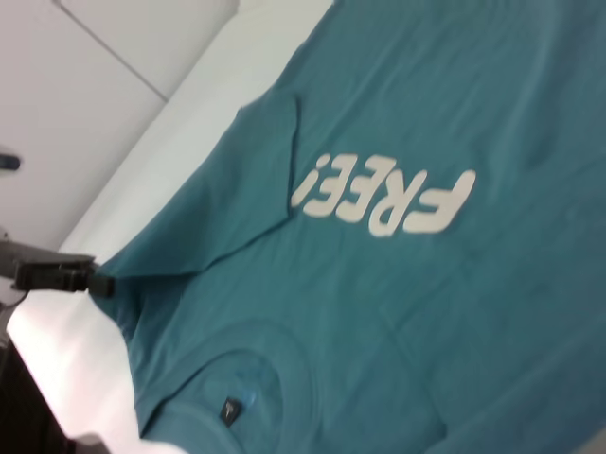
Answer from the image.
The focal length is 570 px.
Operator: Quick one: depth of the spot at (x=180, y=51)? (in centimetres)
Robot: 96.0 centimetres
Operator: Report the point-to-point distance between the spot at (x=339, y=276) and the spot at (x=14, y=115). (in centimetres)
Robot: 66.1 centimetres
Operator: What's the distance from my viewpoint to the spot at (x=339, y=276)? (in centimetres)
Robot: 37.8 centimetres
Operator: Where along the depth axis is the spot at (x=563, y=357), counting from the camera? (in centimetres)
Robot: 24.5 centimetres
